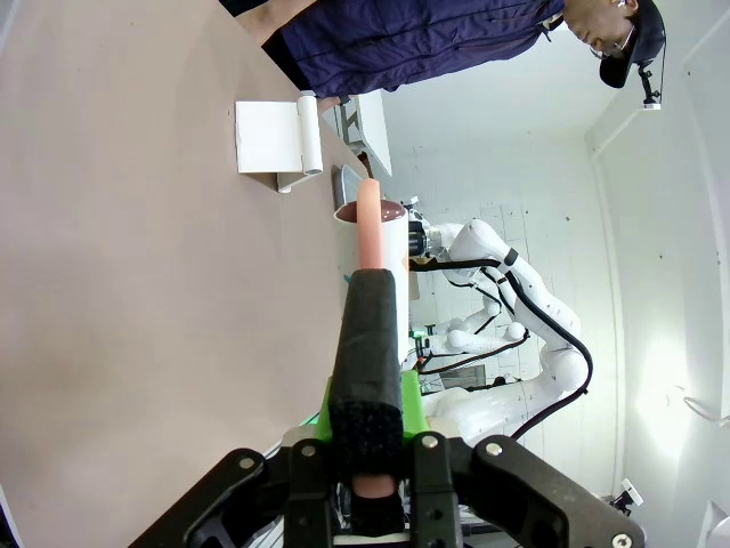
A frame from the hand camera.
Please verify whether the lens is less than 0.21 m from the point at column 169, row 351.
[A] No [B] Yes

A

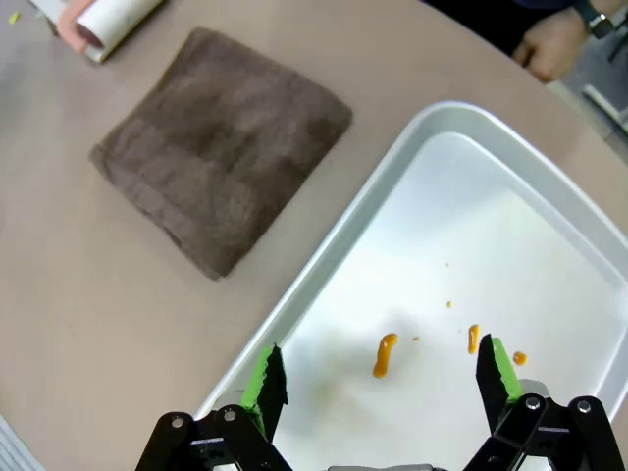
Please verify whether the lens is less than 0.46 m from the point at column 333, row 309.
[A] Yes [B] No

A

